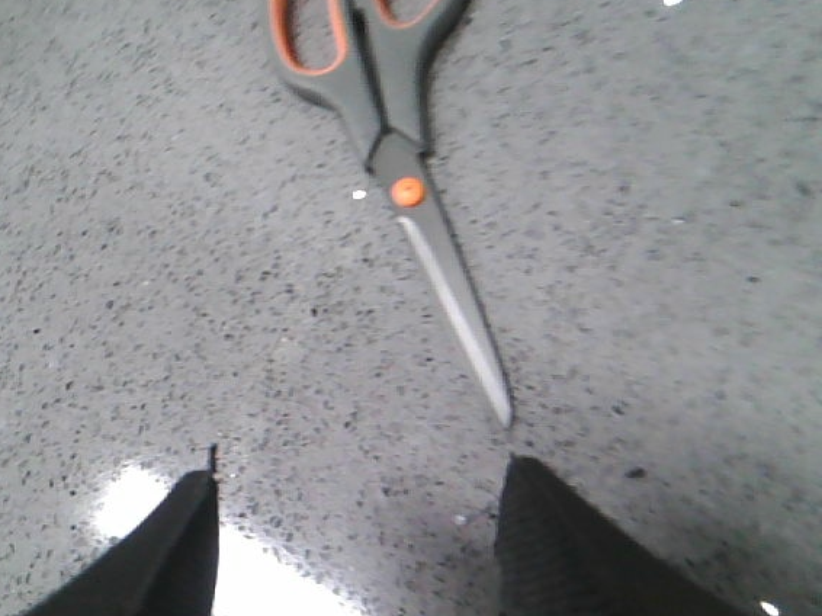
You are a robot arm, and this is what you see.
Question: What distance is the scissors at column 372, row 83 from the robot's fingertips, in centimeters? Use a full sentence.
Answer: From the fingertips, the distance to the scissors at column 372, row 83 comes to 17.3 centimeters.

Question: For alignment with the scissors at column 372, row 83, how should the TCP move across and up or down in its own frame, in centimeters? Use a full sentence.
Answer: The alignment correction needed for the scissors at column 372, row 83 in the tool frame is 0.5 centimeters right and 6.2 centimeters up.

